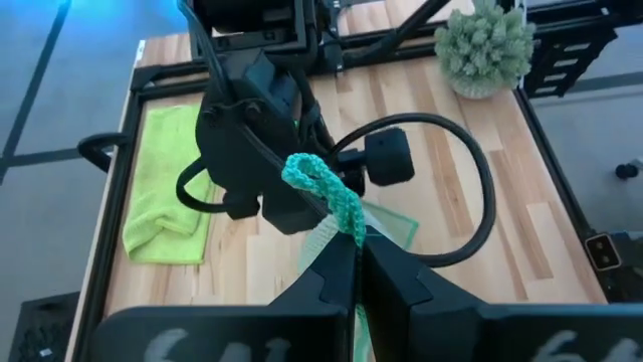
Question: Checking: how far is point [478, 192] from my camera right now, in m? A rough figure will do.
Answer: around 0.52 m

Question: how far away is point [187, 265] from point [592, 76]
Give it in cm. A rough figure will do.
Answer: around 193 cm

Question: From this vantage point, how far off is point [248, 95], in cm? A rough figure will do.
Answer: around 18 cm

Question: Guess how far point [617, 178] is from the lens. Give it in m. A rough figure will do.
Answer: around 1.31 m

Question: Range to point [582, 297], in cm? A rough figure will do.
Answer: around 43 cm

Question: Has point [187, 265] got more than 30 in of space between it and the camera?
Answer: no

